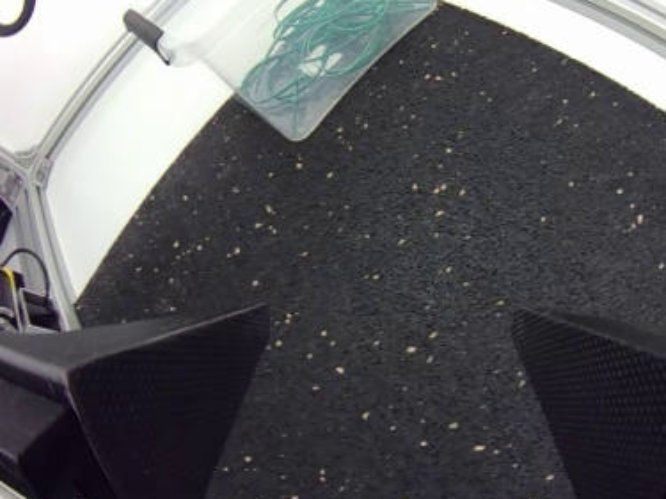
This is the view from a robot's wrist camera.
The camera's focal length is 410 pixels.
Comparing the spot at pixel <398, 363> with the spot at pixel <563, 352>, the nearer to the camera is the spot at pixel <563, 352>.
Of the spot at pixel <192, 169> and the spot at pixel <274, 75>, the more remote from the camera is the spot at pixel <192, 169>.
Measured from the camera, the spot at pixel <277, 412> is thirty-two centimetres away.
